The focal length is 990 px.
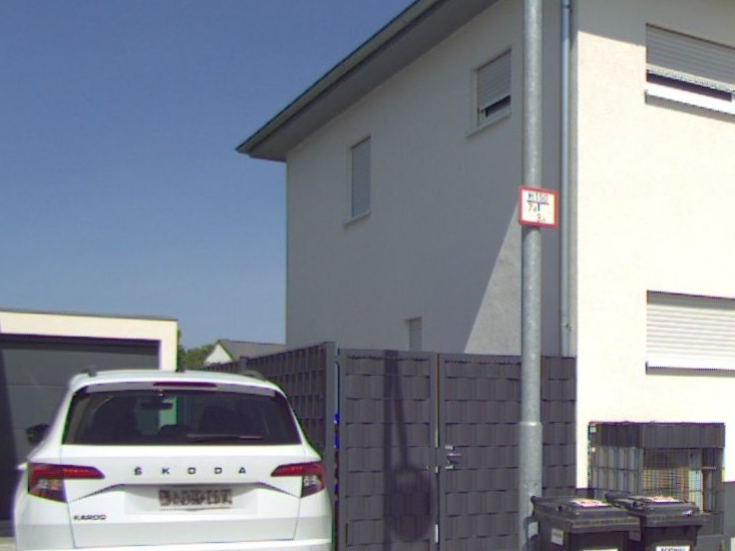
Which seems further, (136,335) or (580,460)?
(136,335)

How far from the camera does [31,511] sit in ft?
17.7

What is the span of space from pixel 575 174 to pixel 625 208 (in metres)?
0.63

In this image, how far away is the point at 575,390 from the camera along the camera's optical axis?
30.7ft

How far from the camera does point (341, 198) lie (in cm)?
1527

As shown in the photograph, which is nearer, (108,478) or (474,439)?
(108,478)

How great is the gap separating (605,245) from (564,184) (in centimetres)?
71

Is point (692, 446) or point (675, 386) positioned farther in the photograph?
point (675, 386)

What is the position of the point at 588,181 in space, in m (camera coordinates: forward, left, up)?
(9.67, -2.18, 0.89)

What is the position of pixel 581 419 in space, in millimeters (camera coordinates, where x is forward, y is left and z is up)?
(9355, -2074, -1327)

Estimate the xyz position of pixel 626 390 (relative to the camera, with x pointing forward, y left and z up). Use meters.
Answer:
(9.58, -2.58, -1.08)

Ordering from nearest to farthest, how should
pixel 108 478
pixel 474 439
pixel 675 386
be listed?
pixel 108 478 → pixel 474 439 → pixel 675 386

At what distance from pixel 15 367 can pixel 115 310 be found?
1353mm

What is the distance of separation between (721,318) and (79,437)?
715 cm

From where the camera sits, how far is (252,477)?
18.6 ft

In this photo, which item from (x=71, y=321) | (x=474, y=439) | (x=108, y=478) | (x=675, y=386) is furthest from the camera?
(x=71, y=321)

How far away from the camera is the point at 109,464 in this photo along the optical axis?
548cm

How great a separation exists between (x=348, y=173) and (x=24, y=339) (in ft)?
16.5

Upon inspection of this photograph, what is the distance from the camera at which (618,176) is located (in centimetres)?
984

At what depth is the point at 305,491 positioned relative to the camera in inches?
230

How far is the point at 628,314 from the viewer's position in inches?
381

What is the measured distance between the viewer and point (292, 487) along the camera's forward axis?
570 centimetres

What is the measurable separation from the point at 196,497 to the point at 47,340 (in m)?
7.97
